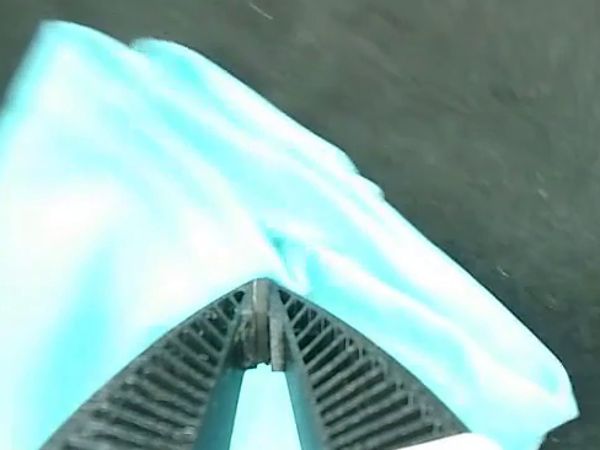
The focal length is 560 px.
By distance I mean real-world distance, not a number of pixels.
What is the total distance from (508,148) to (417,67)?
1.22 inches

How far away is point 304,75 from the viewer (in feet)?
0.471

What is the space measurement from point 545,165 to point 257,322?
0.270 feet

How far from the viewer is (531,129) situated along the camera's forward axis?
0.462 feet

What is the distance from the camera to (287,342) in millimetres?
111

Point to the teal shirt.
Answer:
(118,215)

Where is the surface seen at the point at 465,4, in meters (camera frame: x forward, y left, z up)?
(0.141, -0.042, 0.056)

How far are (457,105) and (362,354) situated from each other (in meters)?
0.072

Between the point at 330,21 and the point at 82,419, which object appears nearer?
the point at 82,419

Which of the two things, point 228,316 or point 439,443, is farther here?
point 228,316

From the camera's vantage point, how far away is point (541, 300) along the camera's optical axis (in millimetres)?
141

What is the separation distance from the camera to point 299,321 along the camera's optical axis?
116 millimetres

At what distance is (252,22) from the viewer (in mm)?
144

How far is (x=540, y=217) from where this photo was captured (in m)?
0.141

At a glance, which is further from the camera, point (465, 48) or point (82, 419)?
point (465, 48)

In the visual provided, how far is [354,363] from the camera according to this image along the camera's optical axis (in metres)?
0.102

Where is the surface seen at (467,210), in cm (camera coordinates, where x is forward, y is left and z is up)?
(14.2, -4.3, 0.4)

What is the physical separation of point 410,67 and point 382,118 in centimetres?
1.5
